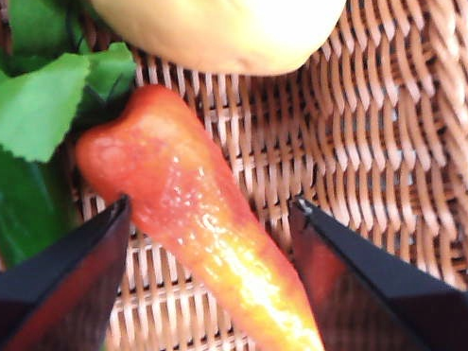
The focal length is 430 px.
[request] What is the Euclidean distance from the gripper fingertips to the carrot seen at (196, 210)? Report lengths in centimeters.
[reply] 1.0 cm
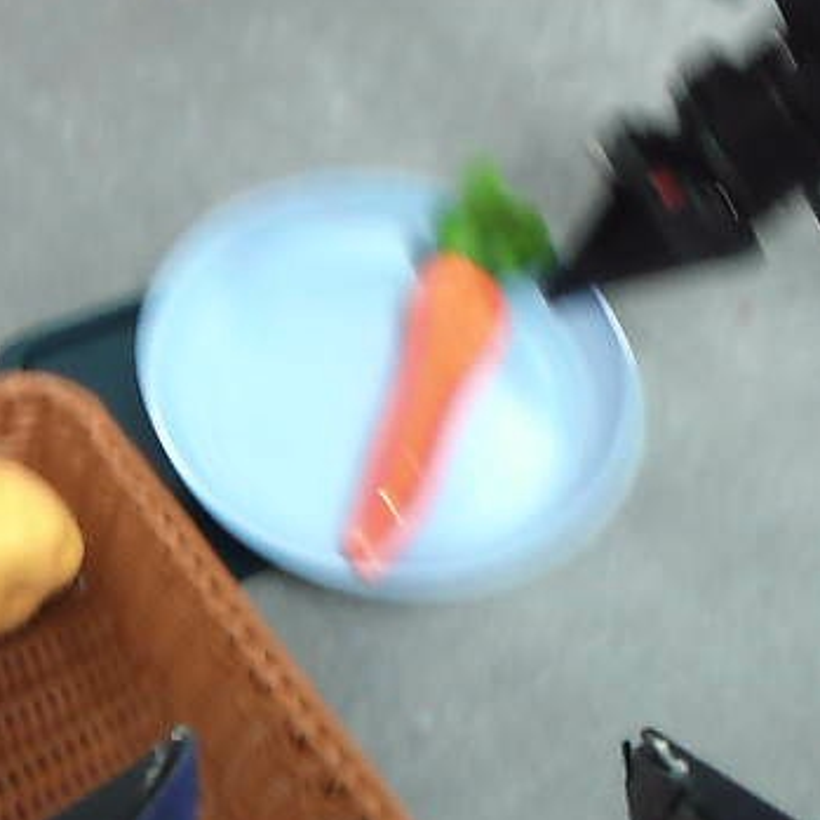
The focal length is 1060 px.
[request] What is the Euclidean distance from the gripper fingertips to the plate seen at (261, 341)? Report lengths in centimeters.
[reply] 41.6 cm
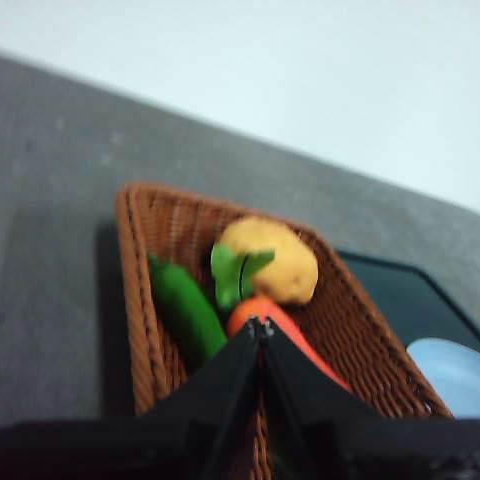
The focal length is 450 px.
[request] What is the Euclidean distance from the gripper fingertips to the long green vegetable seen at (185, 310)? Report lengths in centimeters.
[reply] 16.1 cm
